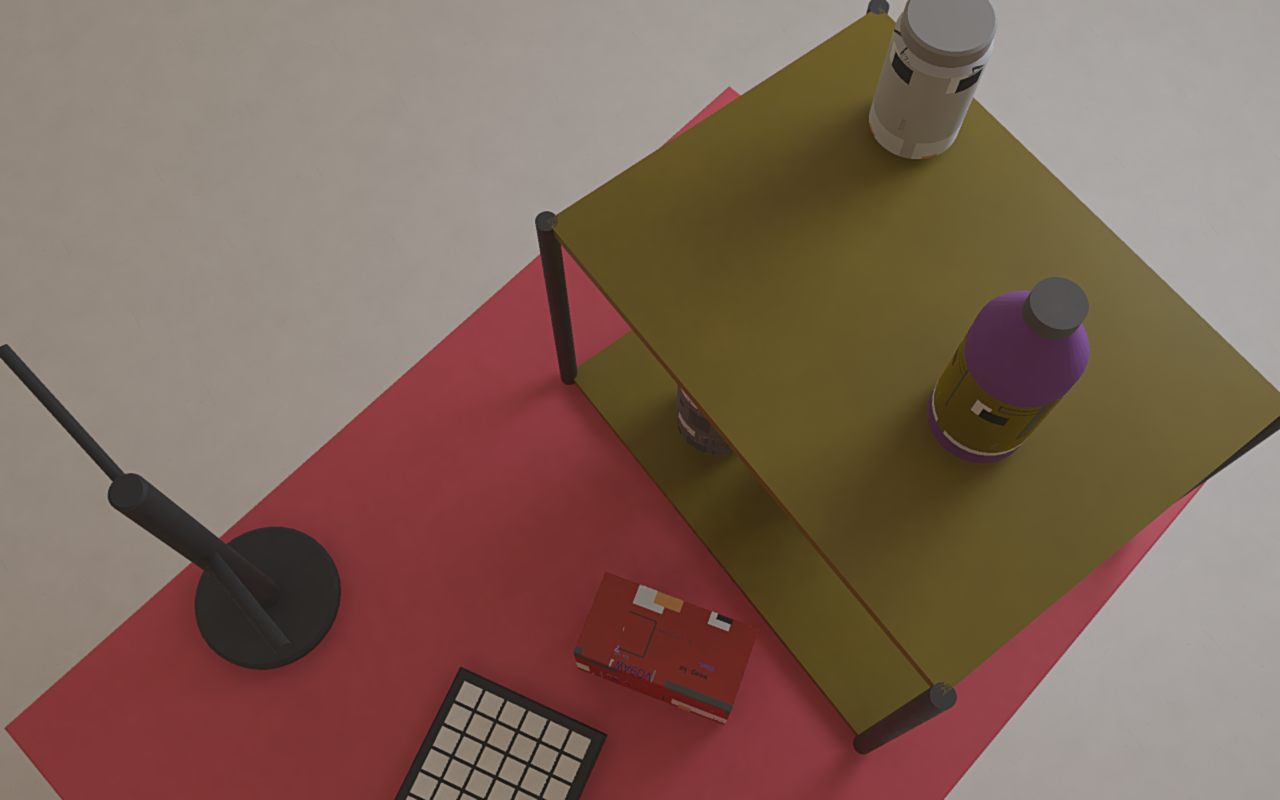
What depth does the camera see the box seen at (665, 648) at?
0.89 meters
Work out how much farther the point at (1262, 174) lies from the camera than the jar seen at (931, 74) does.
1.50 meters
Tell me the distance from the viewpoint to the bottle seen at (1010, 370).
0.63 meters
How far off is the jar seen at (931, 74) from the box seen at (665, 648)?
0.45 meters
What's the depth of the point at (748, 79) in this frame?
2.32 meters
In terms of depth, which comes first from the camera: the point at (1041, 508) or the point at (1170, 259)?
The point at (1041, 508)
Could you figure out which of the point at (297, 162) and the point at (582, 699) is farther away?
The point at (297, 162)
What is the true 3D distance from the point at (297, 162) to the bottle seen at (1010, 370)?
1.88 meters
